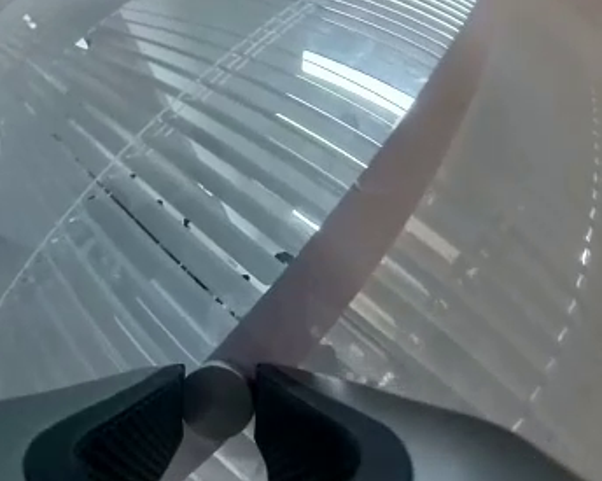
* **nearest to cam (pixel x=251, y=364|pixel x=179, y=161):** pixel x=251, y=364
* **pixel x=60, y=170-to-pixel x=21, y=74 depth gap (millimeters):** 42
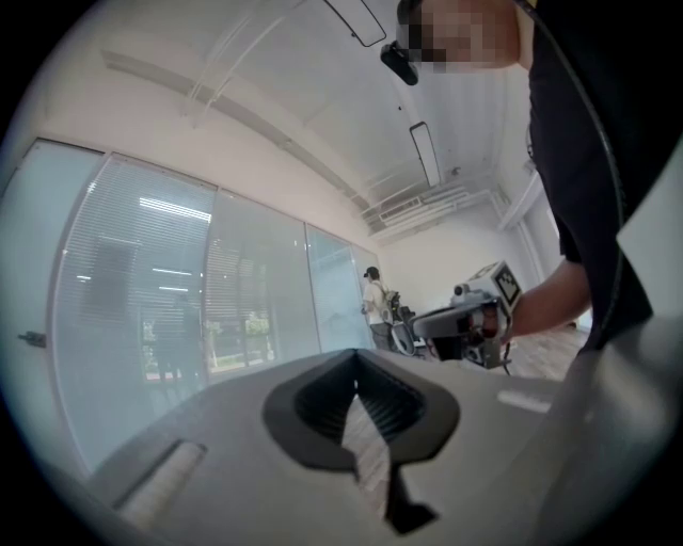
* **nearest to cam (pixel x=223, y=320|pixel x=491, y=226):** pixel x=223, y=320
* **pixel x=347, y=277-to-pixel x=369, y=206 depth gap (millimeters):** 1137
